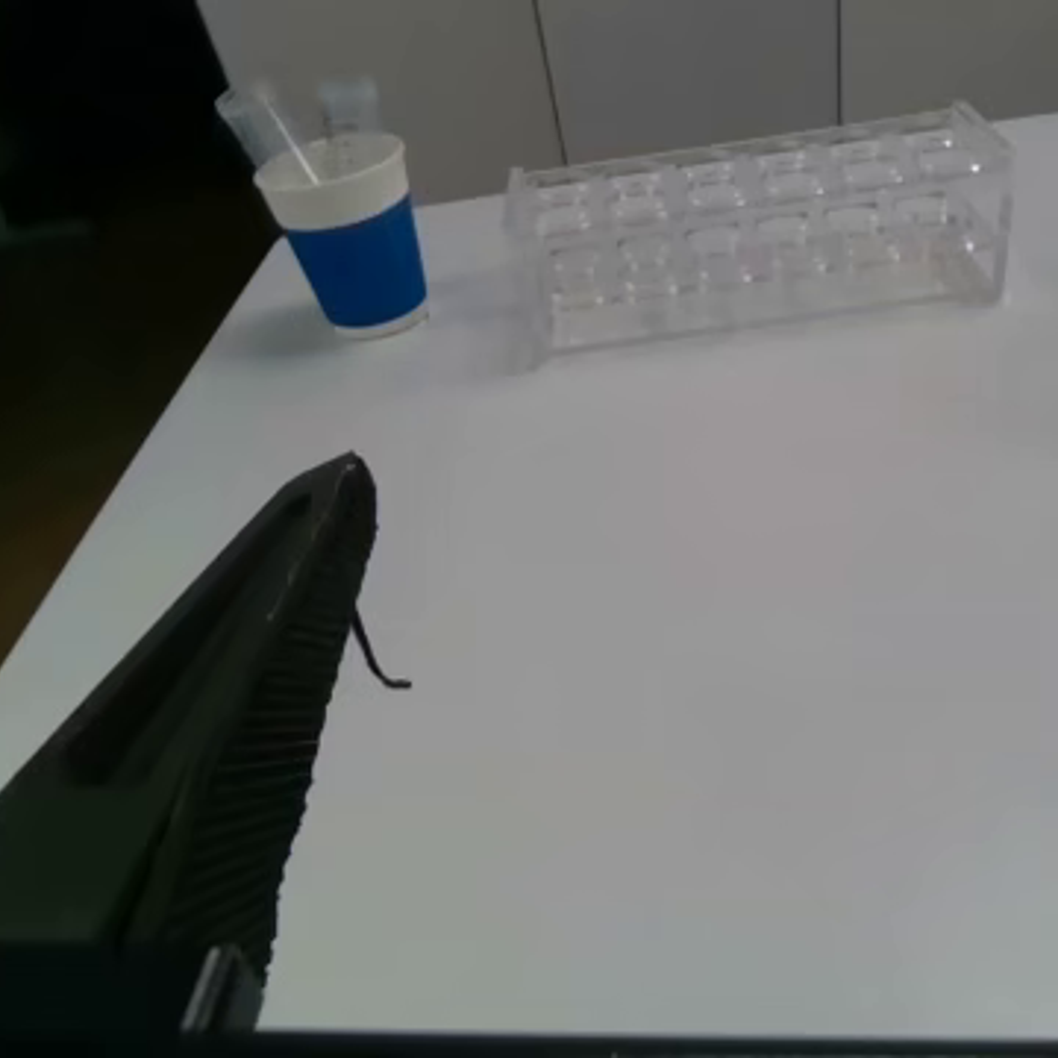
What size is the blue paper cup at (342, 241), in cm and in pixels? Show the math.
True size: about 10.1 cm
Edge pixels: (325, 141), (359, 335)
Size in the image = sqrt((359 - 325)^2 + (335 - 141)^2) = 197 px
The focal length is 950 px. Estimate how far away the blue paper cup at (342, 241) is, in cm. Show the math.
Distance from the camera = focal length * true size / size in the image = 950 * 10.1 / 197 = 48.7 cm
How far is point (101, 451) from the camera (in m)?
2.014
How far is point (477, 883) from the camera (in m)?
0.273
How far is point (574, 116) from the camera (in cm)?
131.3
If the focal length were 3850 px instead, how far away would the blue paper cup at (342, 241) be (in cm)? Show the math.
Distance from the camera = focal length * true size / size in the image = 3850 * 10.1 / 197 = 197.4 cm
